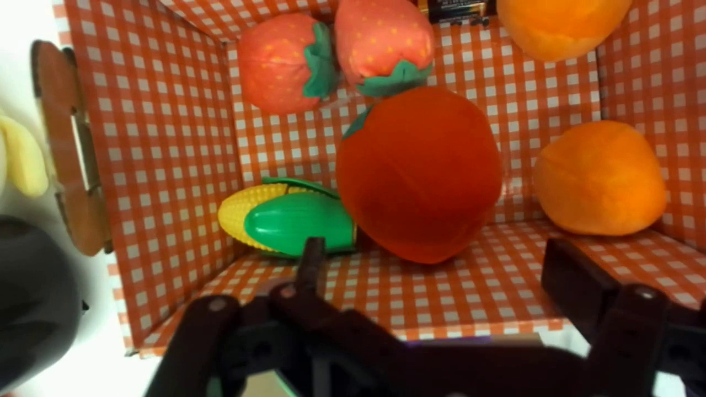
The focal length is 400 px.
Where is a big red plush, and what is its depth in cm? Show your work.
Position in the image: (418, 176)
Edges: (369, 236), (474, 105)
Apparent span = √((474 − 369)² + (236 − 105)²) = 168 px
Actual span ≈ 7.6 cm
Depth = focal length × actual span / apparent span = 400 × 7.6 / 168 = 18.1 cm
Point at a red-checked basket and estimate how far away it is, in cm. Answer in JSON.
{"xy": [165, 138], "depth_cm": 19.5}
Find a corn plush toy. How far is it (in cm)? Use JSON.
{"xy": [298, 220], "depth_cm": 20.9}
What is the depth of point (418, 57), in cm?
19.2
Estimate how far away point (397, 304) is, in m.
0.172
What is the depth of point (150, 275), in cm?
17.7
